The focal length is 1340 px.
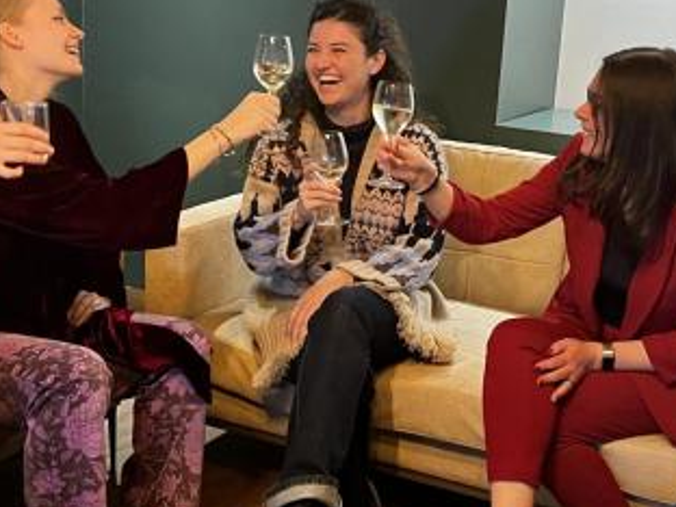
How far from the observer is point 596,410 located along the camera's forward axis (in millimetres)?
2604

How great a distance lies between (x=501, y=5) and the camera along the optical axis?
3941 millimetres

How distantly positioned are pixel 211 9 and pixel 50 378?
2.33 meters

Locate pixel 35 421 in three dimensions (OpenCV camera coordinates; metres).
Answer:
(-0.54, 0.30, 2.42)

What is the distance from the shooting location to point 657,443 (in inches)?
102

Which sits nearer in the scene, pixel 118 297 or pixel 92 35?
pixel 118 297

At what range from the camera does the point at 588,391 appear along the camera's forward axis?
2617 mm

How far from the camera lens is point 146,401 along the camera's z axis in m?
2.72

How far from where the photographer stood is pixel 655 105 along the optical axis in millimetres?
2592

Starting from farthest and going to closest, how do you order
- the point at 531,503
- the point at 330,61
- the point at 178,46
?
the point at 178,46, the point at 330,61, the point at 531,503

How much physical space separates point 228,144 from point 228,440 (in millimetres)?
1208

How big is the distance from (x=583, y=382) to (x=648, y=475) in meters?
0.22

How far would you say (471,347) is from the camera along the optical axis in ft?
10.0

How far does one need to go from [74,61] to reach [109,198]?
30cm

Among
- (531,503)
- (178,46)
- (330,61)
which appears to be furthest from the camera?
(178,46)

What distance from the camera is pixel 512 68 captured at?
4.05 meters

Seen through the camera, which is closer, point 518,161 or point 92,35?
point 518,161

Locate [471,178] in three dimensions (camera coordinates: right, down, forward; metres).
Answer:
(0.35, -0.20, 3.55)

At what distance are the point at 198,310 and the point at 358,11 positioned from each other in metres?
0.83

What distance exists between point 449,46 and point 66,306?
67.8 inches

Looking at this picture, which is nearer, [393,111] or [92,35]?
[393,111]

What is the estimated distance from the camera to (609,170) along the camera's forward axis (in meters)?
2.67

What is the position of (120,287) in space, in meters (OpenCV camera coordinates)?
(-0.46, 0.07, 2.87)
